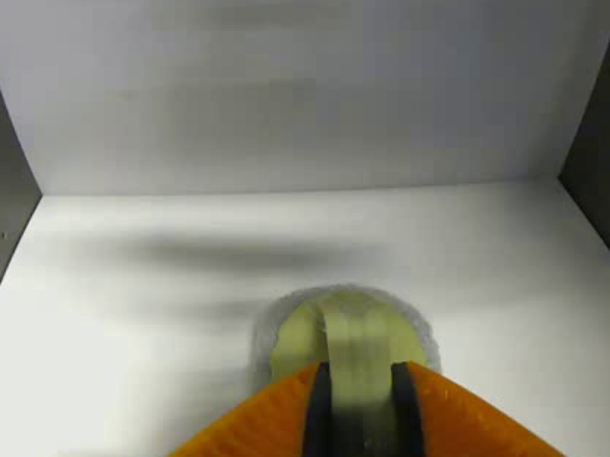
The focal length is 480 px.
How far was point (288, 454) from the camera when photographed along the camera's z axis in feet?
0.324

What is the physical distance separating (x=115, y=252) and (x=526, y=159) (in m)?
0.267

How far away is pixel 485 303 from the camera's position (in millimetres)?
230

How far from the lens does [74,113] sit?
0.239 metres

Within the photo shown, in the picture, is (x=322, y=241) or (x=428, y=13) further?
(x=322, y=241)

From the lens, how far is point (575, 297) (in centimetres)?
22.8

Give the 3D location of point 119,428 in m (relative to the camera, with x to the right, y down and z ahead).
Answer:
(-0.082, 0.103, 0.180)

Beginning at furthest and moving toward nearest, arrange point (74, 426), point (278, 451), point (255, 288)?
point (255, 288) → point (74, 426) → point (278, 451)

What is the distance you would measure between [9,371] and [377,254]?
0.690 feet

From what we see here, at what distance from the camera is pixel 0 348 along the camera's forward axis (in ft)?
0.660

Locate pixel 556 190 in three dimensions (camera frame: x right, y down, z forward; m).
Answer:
(0.174, -0.025, 0.294)

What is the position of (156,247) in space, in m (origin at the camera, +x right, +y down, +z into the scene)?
(-0.085, 0.015, 0.261)

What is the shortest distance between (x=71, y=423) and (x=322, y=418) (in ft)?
0.433

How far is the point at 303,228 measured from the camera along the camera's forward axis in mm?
273

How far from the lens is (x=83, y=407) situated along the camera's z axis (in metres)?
0.185

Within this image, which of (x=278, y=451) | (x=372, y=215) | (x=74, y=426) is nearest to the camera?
(x=278, y=451)

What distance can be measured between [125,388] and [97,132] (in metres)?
0.159

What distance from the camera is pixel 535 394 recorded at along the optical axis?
0.189 m

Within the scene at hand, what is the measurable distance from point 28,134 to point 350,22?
0.204m

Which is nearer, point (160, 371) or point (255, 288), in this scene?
point (160, 371)

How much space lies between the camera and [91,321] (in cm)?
22.2

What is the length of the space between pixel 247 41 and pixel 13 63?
135mm
